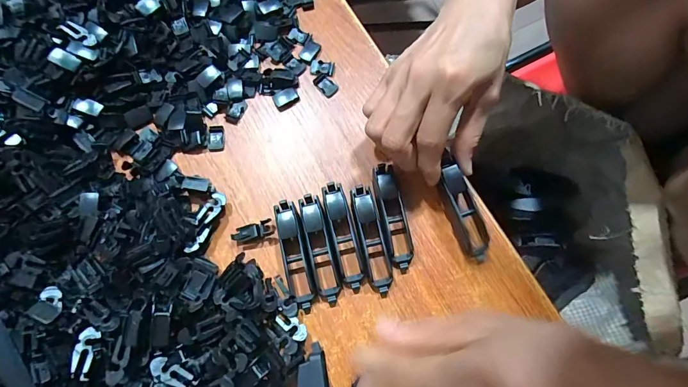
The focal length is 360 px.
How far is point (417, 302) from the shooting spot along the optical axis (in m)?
0.251

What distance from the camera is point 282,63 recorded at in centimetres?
31.0

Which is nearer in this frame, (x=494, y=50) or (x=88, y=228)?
(x=494, y=50)

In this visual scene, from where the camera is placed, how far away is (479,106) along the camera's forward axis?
0.766ft

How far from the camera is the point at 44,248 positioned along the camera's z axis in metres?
0.249

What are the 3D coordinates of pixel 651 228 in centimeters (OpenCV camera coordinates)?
(24.7, 2.8, 29.1)

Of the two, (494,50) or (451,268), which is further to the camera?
(451,268)

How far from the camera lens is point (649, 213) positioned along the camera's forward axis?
0.295 metres

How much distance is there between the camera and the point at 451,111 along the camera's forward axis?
0.701ft

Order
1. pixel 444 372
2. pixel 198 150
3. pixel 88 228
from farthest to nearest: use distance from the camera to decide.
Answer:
pixel 198 150 → pixel 88 228 → pixel 444 372

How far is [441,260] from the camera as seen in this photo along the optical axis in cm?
26.0

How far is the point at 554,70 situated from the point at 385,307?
1.546ft

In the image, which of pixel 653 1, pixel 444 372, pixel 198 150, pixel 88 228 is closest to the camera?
pixel 444 372

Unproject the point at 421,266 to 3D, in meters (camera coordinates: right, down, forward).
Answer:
(0.056, 0.052, 0.259)

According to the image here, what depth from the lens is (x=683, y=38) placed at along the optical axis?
0.727 ft

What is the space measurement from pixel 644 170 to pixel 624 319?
13.9cm

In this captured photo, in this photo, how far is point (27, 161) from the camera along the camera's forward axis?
0.854 feet

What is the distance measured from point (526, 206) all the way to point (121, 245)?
41.1 cm

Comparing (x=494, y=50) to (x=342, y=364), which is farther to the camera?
(x=342, y=364)

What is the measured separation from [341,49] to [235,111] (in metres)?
0.105

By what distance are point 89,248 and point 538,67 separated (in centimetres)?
59.0

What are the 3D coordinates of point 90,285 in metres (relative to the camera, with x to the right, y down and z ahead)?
(-0.166, 0.060, 0.238)

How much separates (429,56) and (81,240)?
0.873 ft
